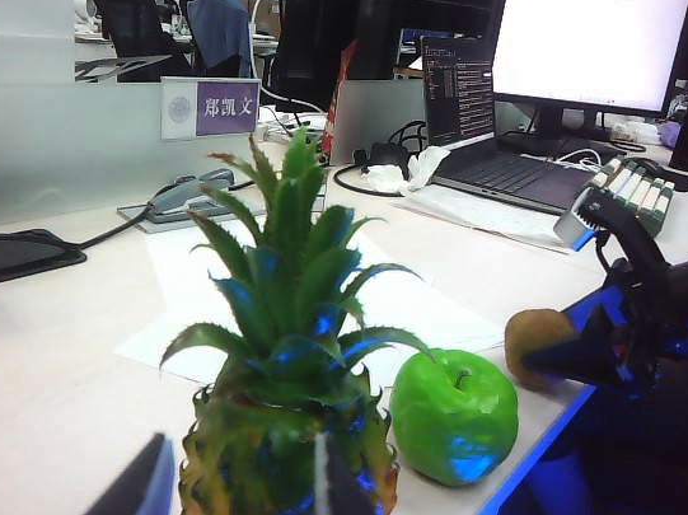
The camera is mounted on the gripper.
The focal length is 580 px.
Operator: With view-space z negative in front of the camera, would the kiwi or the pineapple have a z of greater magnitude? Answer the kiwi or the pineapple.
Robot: the kiwi
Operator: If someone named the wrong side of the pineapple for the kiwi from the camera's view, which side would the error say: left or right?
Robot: left
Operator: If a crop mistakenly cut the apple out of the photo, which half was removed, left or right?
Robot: right
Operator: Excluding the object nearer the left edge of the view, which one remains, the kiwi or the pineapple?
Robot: the kiwi
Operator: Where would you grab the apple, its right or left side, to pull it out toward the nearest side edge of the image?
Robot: right
